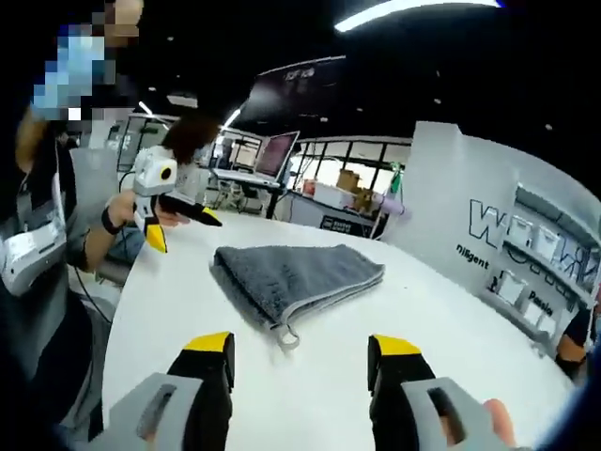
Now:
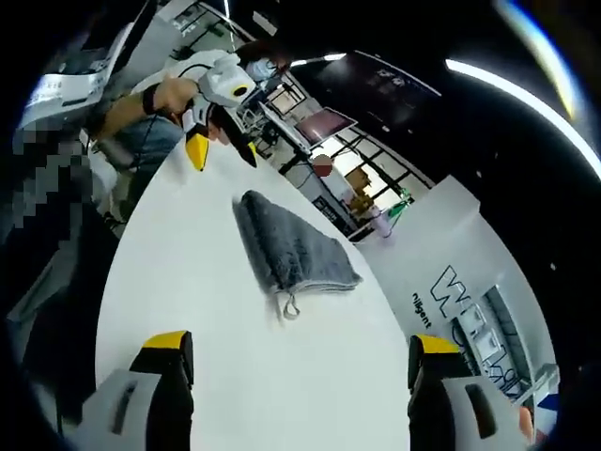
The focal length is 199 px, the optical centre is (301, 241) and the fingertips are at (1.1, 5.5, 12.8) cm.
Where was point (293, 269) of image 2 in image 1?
[277, 297]
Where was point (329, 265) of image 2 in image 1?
[335, 273]
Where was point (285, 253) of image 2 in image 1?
[266, 286]
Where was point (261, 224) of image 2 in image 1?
[234, 272]
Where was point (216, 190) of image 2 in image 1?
[192, 262]
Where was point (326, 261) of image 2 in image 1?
[330, 271]
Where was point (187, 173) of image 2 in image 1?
[158, 260]
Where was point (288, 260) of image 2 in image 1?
[271, 291]
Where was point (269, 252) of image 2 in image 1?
[249, 293]
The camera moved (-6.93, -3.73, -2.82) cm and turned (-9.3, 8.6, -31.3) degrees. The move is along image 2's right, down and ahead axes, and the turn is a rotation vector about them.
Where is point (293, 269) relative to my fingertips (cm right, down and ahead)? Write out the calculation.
Same point in image 1: (277, 297)
Lens distortion: small
Corrected for the turn = (277, 297) rotated by (9.3, -8.6, 31.3) degrees = (231, 238)
Shift in x = 231 − 293 = -62 px
Pixels from centre = 231 − 301 = -70 px
Depth = (focal length × move right − pixels from centre × move ahead) / shift = (199 × (-6.93) − (-70) × (-2.82)) / (-62) = (-1379.07 − 197.4) / (-62) = -1576.47 / (-62) = 25.4 cm
Right of the camera = (x − centre x) × depth / focal length = (293 − 301) × 25.4 / 199 = -1.0 cm
Down from the camera = (y − centre y) × depth / focal length = (269 − 241) × 25.4 / 199 = 3.6 cm
From the fingertips = (right, down, depth) − fingertips = (-1.0, 3.6, 25.4) − (1.1, 5.5, 12.8) = (-2.1, -1.9, 12.6) cm
Between the fingers? no
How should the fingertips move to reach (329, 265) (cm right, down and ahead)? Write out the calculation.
Same point in image 1: (335, 273)
Lens distortion: small
Corrected for the turn = (335, 273) rotated by (9.3, -8.6, 31.3) degrees = (293, 247)
Shift in x = 293 − 329 = -36 px
Pixels from centre = 293 − 301 = -8 px
Depth = (focal length × move right − pixels from centre × move ahead) / shift = (199 × (-6.93) − (-8) × (-2.82)) / (-36) = (-1379.07 − 22.56) / (-36) = -1401.63 / (-36) = 38.9 cm
Right of the camera = (x − centre x) × depth / focal length = (329 − 301) × 38.9 / 199 = 5.5 cm
Down from the camera = (y − centre y) × depth / focal length = (265 − 241) × 38.9 / 199 = 4.7 cm
From the fingertips = (right, down, depth) − fingertips = (5.5, 4.7, 38.9) − (1.1, 5.5, 12.8) = (4.4, -0.8, 26.1) cm
Between the fingers? no
